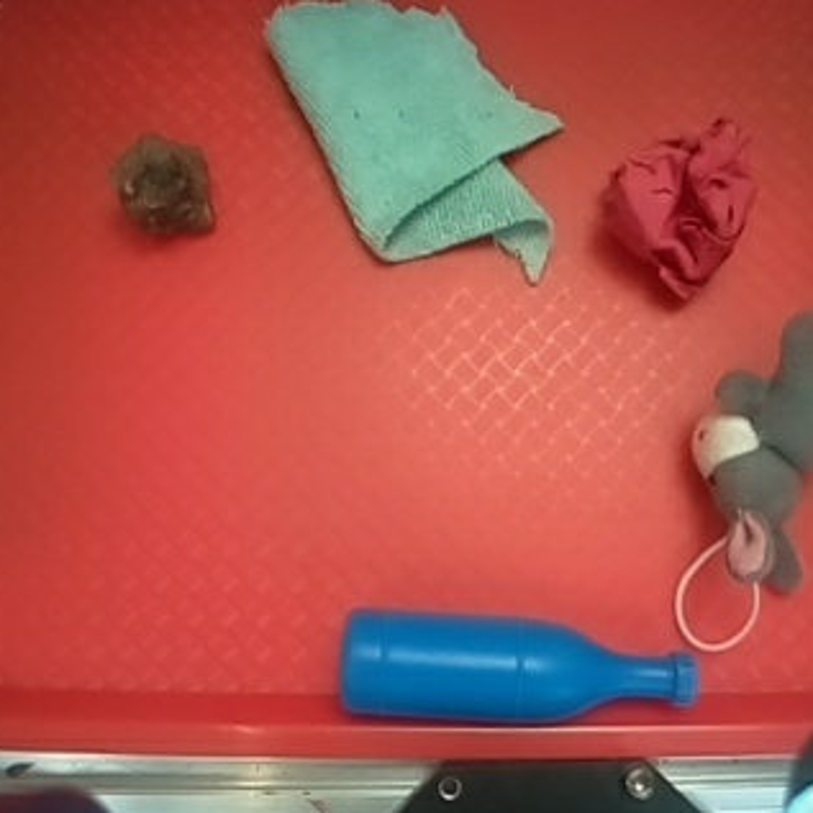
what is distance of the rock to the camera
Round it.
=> Roughly 26 cm from the viewpoint.
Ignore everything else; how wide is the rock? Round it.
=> It's about 3 cm across.
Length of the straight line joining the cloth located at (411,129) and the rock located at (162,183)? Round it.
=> They're about 8 cm apart.
